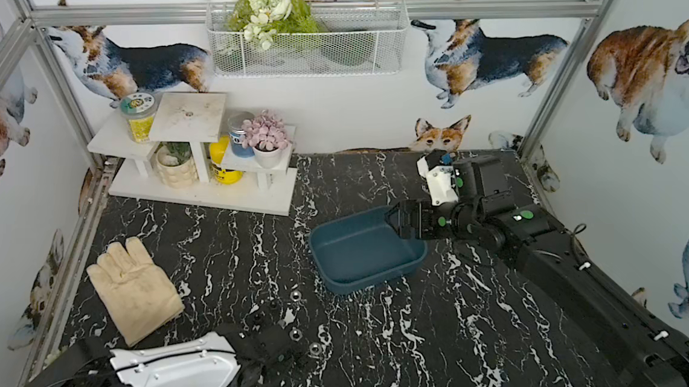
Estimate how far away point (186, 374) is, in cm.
53.1
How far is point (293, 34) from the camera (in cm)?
84.7
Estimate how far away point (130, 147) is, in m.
1.049
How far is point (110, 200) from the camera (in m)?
1.156
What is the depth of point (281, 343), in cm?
70.7
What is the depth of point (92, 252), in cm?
105.0
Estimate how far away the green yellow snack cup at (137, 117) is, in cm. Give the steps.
Real span ~ 11.8 cm
Edge pixels: (137, 91), (137, 143)
Apparent span = 143 - 91 = 52 px
Focal length ~ 450 px
Depth = focal length * real span / apparent span = 450 * 11.8 / 52 = 102.1 cm
